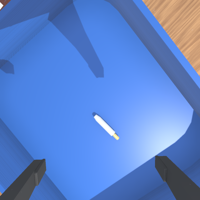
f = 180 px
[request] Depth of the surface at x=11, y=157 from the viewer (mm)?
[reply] Along the camera's viewing axis, the surface at x=11, y=157 is 257 mm out.
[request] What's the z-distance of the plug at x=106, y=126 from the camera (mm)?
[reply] From where the picture was taken, the plug at x=106, y=126 is about 265 mm away.
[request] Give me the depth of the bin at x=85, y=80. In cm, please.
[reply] In camera coordinates, the bin at x=85, y=80 has a depth of 26.8 cm.
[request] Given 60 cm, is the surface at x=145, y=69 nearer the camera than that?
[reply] yes
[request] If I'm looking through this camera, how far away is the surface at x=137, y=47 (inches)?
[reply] Measured from the camera, the surface at x=137, y=47 is 10.0 in away.
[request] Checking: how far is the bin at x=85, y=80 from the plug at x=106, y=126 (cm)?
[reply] The bin at x=85, y=80 and the plug at x=106, y=126 are 7.7 cm apart.
